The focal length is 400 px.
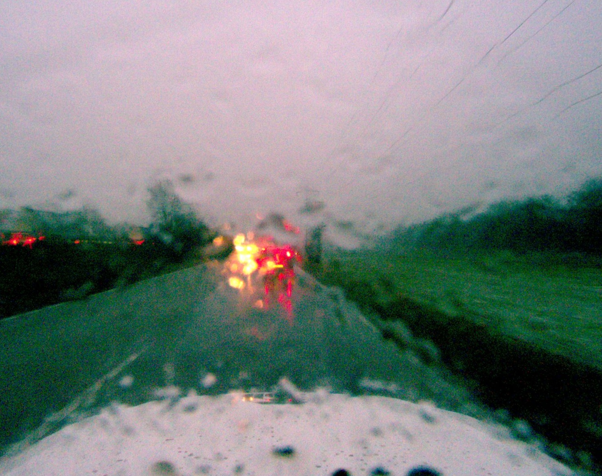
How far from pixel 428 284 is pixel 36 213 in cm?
4294

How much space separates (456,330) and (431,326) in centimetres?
60

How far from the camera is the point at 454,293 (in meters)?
36.1

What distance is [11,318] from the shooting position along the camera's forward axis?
8203mm

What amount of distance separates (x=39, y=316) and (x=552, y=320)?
83.8 feet

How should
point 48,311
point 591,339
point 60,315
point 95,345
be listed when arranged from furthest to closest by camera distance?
point 591,339 → point 48,311 → point 60,315 → point 95,345

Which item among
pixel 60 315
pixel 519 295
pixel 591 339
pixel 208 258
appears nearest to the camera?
pixel 60 315

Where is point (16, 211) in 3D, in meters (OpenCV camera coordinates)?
(-29.89, -2.71, 38.86)

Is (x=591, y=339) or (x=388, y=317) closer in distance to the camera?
(x=388, y=317)

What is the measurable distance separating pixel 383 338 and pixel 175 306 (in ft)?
18.3

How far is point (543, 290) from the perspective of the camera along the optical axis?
37.0 m

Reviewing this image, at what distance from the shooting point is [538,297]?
3236 centimetres

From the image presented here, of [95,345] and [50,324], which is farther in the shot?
[50,324]

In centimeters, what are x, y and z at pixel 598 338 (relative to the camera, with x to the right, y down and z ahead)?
(1346, 455, 1932)

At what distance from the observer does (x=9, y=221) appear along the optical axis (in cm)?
3864

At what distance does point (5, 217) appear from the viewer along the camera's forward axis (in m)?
38.7

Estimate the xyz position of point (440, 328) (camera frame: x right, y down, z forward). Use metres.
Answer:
(2.33, 1.53, 6.99)

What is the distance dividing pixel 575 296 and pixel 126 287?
33.4 m

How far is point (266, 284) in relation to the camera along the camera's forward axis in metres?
19.4

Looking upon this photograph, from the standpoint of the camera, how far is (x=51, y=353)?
216 inches

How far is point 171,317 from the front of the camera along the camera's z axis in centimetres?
841

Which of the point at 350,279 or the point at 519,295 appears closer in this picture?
the point at 350,279

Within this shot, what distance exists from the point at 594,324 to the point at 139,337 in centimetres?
2377
